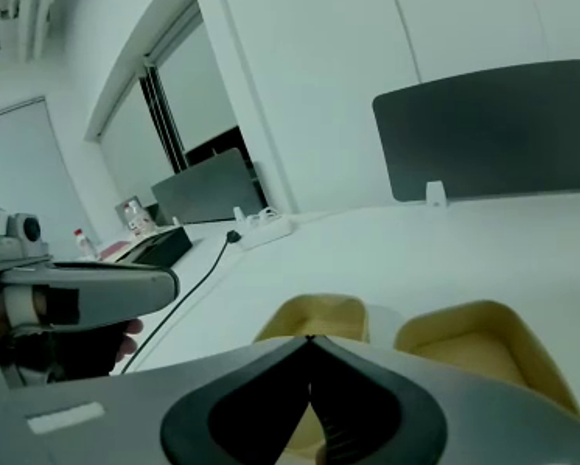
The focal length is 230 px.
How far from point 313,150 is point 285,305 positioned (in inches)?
20.11

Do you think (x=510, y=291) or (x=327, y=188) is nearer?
(x=510, y=291)

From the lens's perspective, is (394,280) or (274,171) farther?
(274,171)

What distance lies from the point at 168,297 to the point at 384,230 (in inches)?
15.84

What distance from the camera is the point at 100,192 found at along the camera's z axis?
6.556 feet

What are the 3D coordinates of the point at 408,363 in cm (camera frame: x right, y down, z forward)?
(3.9, 4.5, 6.8)

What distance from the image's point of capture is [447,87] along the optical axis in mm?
319

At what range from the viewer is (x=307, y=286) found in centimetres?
37.4

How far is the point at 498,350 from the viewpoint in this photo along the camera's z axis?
0.509 feet

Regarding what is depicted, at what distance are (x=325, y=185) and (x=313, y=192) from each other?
53 mm

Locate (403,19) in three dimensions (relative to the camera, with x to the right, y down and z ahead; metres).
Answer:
(0.244, -0.476, 0.371)

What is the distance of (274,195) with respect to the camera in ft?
2.61

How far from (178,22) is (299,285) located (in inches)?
51.78

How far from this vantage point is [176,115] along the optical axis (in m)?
1.19

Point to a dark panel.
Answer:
[551,125]

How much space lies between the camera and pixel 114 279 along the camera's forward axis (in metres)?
0.11

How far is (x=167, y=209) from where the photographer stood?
1.20 metres

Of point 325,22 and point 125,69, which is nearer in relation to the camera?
point 325,22
